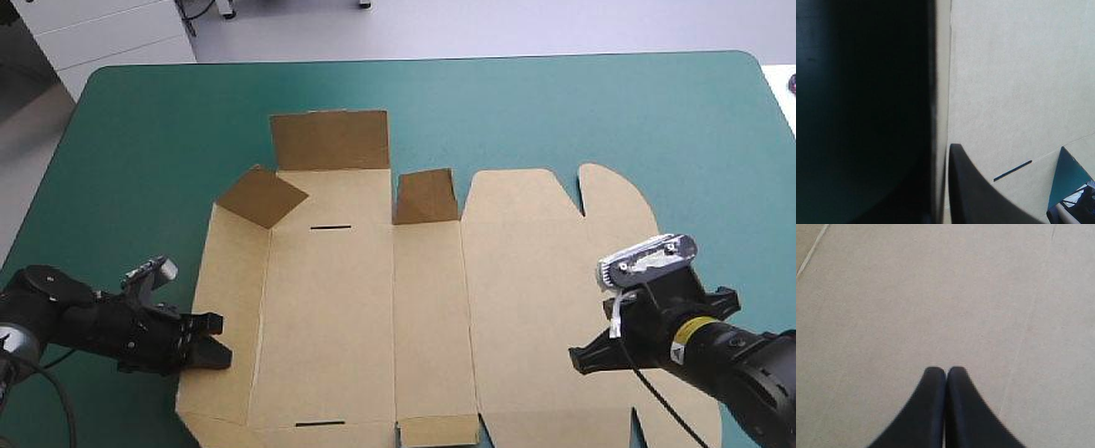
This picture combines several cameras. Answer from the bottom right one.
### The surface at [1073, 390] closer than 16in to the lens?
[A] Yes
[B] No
A

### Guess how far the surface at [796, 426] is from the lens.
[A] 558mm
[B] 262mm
B

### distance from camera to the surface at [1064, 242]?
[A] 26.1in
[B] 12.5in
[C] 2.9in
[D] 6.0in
B

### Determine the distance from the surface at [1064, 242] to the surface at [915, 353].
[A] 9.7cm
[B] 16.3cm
B

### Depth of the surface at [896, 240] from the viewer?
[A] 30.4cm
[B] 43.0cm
A

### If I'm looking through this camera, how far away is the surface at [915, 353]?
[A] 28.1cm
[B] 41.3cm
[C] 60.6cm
A

